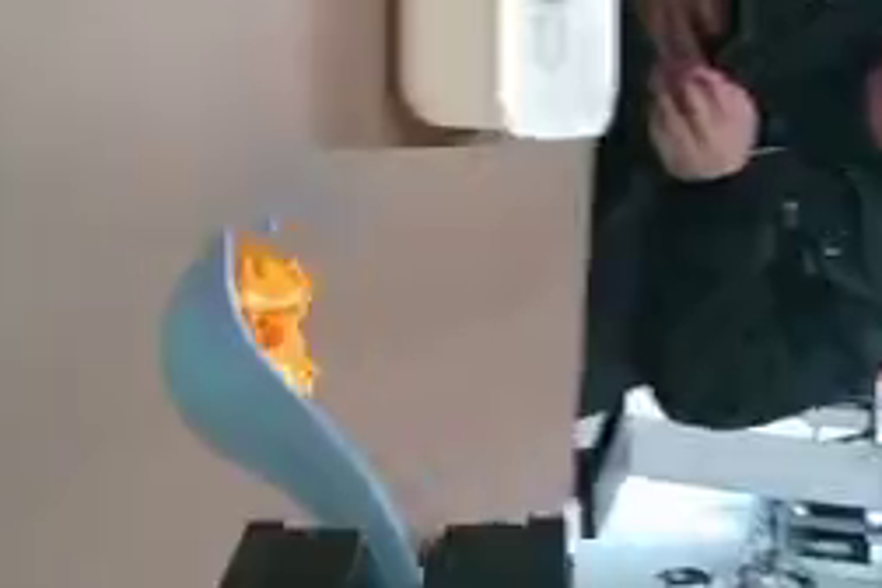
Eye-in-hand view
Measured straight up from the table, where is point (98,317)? 0 in
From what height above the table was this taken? 11 in
